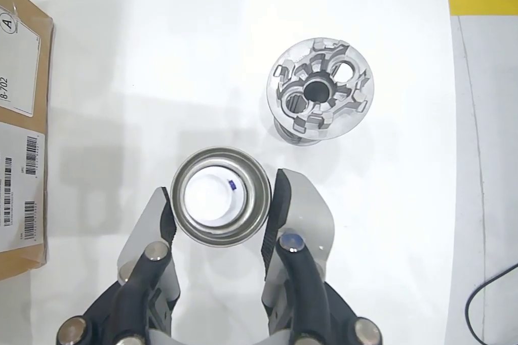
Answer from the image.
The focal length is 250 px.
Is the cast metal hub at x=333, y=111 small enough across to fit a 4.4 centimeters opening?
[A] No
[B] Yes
A
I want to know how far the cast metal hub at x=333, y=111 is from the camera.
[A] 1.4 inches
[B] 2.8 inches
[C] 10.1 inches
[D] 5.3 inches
D
